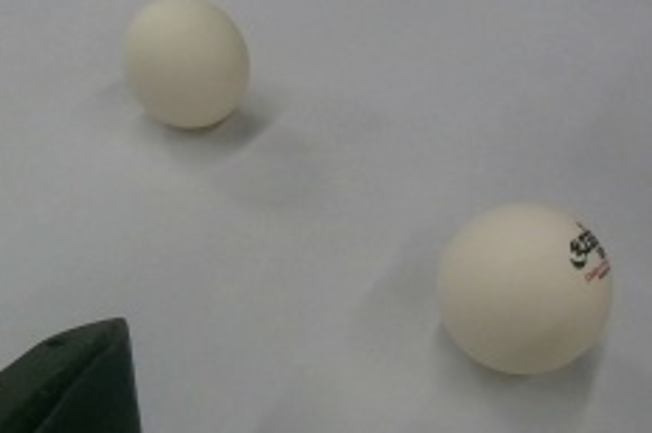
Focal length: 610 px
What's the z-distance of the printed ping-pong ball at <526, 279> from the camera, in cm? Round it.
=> 13 cm.
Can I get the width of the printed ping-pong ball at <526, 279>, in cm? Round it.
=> 4 cm.
